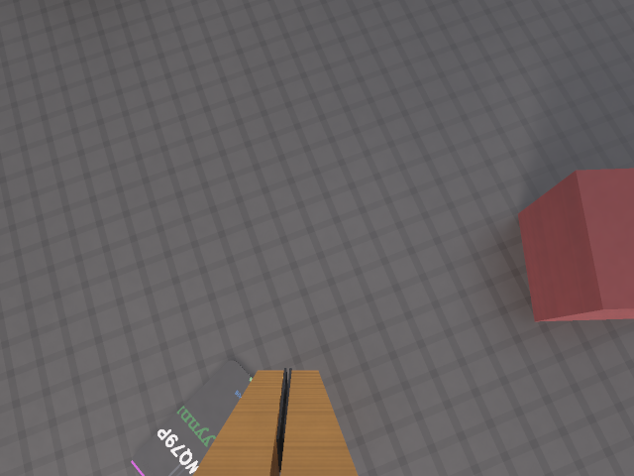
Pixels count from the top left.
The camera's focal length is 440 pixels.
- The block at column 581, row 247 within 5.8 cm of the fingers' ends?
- nope
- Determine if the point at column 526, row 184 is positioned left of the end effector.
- nope
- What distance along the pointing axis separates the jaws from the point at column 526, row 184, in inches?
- Along the tool axis, the point at column 526, row 184 sits beyond the tool tip by 3.9 in.
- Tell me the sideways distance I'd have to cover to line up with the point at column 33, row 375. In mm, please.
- To be in line with the point at column 33, row 375, the fingertips should slide 108 mm left.
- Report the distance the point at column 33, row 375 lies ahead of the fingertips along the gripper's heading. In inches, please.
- The approach depth from the fingertips to the point at column 33, row 375 is about 1.8 in.
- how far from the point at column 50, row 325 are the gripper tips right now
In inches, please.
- Straight-line range from the fingertips to the point at column 50, row 325: 4.8 in.
